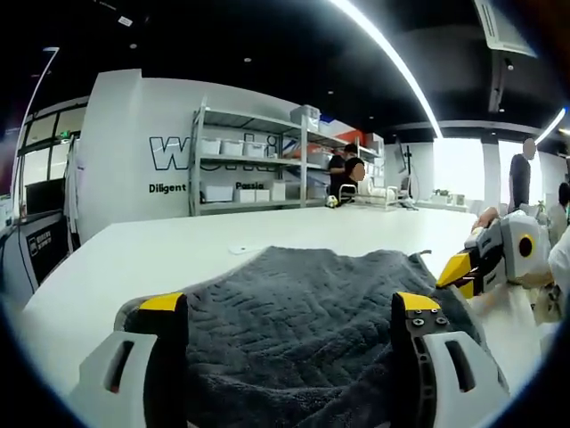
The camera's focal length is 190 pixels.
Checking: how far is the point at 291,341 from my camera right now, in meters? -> 0.141 m.
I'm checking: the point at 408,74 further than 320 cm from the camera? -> No.
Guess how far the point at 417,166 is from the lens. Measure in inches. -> 192.2 in.
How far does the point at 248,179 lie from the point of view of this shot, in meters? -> 2.920 m.
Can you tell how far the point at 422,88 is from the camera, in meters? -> 2.256 m.
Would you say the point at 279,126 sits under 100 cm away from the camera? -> No.
